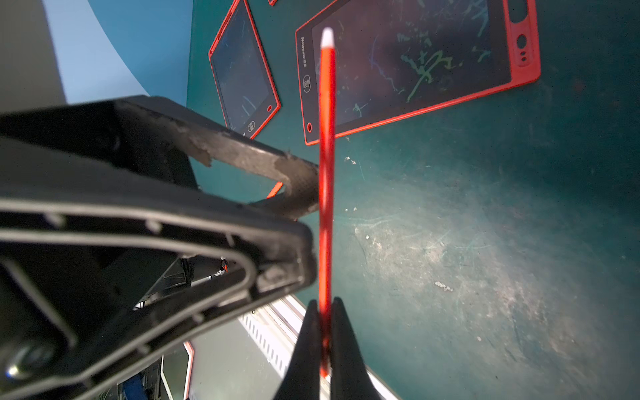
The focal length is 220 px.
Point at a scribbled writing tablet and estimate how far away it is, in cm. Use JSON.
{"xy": [450, 51], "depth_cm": 18.6}
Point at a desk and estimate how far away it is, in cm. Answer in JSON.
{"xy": [485, 242], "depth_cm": 17.6}
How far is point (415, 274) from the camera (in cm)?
21.1
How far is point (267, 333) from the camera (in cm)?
35.7
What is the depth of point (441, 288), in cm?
19.8
